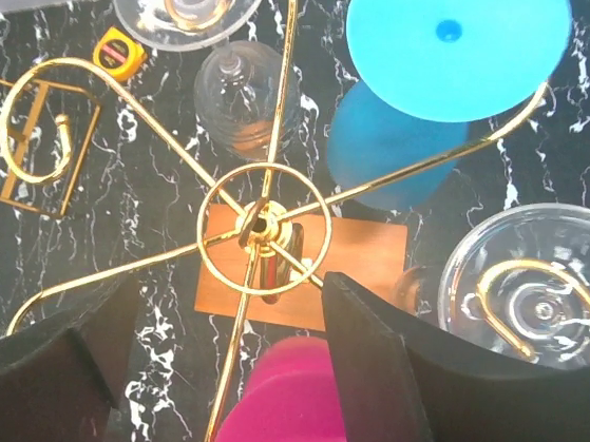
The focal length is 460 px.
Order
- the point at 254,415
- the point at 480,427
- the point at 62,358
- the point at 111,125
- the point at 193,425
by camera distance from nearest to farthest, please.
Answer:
the point at 480,427
the point at 62,358
the point at 254,415
the point at 193,425
the point at 111,125

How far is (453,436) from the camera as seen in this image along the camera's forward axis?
0.211 ft

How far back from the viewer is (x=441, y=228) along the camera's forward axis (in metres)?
0.509

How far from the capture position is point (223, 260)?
1.627 feet

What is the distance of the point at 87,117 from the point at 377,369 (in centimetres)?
55.6

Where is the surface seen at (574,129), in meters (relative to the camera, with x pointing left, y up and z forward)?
(-0.289, 0.096, 0.517)

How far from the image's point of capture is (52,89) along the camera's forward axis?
0.556m

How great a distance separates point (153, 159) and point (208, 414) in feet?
0.981

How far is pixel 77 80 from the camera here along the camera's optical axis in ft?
1.823

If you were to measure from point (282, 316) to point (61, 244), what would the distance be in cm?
28.3

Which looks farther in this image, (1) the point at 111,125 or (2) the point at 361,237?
(1) the point at 111,125

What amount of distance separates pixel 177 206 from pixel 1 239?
9.23 inches

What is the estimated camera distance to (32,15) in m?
0.573

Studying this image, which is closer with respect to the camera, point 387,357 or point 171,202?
point 387,357

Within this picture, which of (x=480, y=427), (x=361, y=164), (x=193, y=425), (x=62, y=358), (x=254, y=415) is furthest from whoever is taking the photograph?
(x=193, y=425)

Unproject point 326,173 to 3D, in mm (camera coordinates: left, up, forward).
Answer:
(-34, 53, 522)

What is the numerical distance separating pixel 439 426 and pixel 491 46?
145 millimetres

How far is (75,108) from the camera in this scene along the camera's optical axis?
1.808 ft

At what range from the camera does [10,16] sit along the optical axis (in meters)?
0.575

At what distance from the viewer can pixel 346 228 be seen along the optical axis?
1.626 ft

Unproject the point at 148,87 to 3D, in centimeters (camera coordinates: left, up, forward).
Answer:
(18.2, 16.7, 54.9)

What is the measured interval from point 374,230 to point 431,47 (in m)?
0.332

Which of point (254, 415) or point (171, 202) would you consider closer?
point (254, 415)
